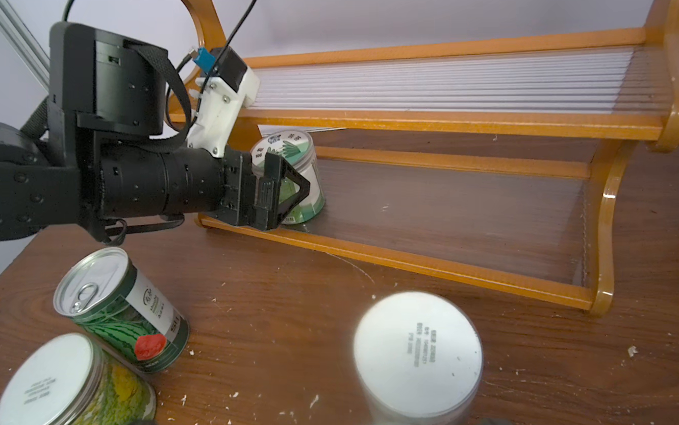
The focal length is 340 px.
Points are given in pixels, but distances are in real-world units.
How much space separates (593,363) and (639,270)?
0.114m

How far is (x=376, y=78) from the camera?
1.334 ft

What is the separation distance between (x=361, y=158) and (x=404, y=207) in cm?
11.3

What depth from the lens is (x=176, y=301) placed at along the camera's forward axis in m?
0.424

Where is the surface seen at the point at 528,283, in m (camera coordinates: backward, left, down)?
(-0.344, -0.176, 0.065)

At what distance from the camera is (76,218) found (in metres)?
0.225

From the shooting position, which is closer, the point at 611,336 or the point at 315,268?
the point at 611,336

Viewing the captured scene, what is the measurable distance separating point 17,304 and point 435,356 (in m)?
0.610

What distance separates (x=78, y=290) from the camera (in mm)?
295

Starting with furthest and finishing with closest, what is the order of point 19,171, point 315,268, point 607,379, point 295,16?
point 295,16 > point 315,268 > point 607,379 > point 19,171

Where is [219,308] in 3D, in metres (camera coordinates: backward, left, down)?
(-0.409, 0.153, 0.114)

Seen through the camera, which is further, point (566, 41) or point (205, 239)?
point (205, 239)

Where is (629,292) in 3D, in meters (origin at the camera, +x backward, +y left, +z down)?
(-0.349, -0.267, 0.073)

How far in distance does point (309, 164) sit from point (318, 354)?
21.3cm

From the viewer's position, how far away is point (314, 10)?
0.546 metres

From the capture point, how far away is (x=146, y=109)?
0.248 m

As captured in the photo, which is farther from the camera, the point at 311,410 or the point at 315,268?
the point at 315,268

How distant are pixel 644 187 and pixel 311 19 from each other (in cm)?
47.9

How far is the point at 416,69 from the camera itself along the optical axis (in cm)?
40.2

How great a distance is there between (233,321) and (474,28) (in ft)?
1.616

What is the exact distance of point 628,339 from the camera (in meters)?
0.320

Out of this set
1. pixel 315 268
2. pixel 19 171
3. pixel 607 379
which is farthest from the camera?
pixel 315 268

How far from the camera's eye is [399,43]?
552 millimetres
